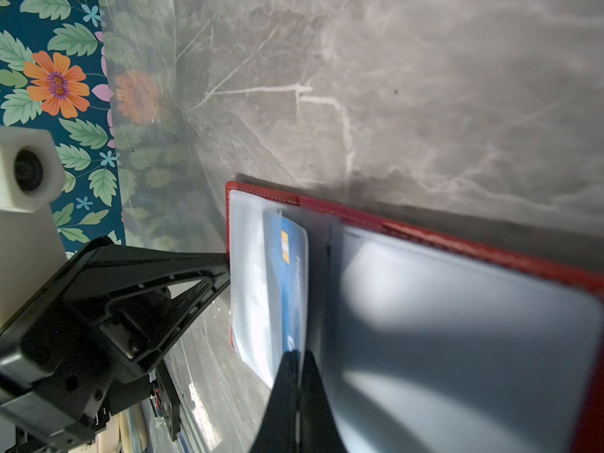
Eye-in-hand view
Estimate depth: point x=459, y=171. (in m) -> Roughly 0.065 metres from the viewpoint.
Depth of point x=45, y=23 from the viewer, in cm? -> About 43.5 centimetres.
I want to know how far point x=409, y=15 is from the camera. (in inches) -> It's about 2.6 inches away.
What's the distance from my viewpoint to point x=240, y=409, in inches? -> It's roughly 7.6 inches from the lens.
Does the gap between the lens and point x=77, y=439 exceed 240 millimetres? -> no
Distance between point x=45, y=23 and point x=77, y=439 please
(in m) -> It's about 0.639 metres.
